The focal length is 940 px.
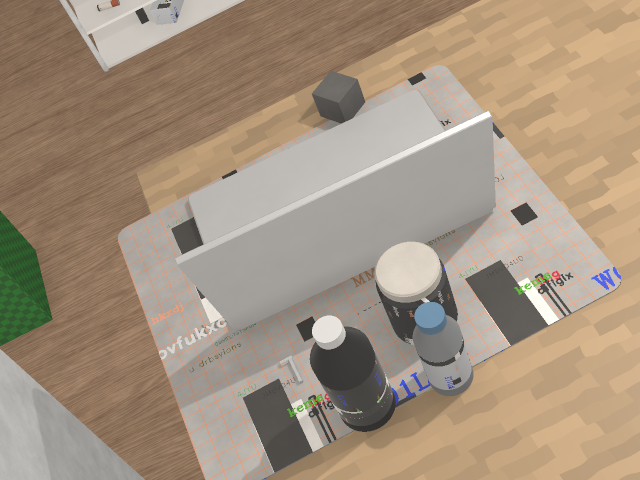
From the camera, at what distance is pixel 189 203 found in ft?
4.126

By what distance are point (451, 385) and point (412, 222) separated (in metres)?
0.193

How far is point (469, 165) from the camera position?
0.999 metres

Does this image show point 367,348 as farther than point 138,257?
No

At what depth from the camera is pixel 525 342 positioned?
1017 mm

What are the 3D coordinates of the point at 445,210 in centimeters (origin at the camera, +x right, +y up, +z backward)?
(14.3, 3.4, -107.1)

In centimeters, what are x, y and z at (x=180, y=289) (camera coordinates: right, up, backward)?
(-17.7, -6.3, -119.0)

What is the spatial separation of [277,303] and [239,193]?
201 mm

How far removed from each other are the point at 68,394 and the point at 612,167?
5.313 ft

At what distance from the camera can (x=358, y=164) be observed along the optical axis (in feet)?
3.981

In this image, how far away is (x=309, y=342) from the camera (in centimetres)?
109.0

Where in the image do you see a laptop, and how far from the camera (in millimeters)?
[339,212], 972 millimeters

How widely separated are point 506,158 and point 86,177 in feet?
6.064

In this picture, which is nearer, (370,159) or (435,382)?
(435,382)

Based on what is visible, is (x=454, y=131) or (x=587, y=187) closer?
(x=454, y=131)

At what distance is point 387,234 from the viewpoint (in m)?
1.064

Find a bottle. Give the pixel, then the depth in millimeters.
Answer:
(442, 350), 929 millimeters

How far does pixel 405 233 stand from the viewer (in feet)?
3.546

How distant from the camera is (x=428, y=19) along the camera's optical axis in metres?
2.759
